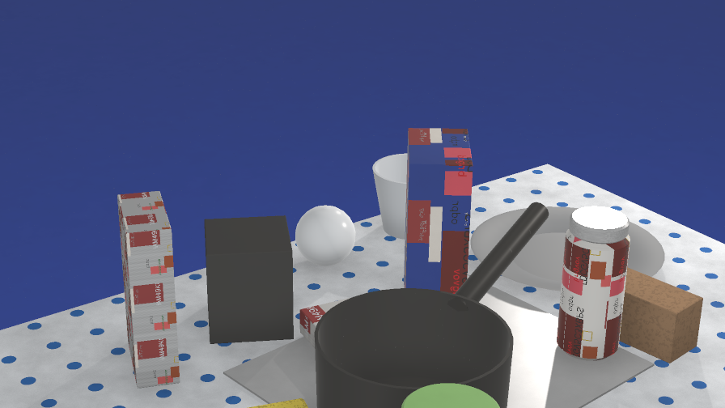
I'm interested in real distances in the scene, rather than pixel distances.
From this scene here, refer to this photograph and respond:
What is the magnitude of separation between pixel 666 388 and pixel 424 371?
0.747ft

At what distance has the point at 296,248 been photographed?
4.816ft

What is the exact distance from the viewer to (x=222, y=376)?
1.22 metres

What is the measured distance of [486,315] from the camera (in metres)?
1.15

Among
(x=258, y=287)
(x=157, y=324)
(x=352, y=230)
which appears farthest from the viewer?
(x=352, y=230)

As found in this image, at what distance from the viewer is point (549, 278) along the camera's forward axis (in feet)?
4.59

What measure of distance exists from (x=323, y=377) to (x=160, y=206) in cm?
23.6

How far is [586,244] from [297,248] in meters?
0.39

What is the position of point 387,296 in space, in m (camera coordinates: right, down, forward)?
(0.023, 0.084, 1.174)

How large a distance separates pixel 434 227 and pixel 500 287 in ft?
0.53

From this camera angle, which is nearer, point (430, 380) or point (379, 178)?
point (430, 380)

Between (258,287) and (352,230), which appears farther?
(352,230)

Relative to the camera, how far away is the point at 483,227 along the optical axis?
1486mm

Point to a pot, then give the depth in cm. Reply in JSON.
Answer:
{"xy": [420, 336], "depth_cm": 119.2}

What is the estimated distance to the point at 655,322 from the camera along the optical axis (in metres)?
1.25

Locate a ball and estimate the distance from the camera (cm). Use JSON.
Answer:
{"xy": [325, 235], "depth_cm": 138.9}

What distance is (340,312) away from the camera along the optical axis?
3.769 feet

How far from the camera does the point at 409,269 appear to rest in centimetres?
128.2

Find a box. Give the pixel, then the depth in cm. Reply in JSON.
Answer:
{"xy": [249, 279], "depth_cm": 124.7}

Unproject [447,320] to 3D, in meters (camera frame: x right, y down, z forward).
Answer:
(0.078, 0.107, 1.178)

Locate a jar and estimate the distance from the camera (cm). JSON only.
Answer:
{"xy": [593, 282], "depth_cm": 120.6}
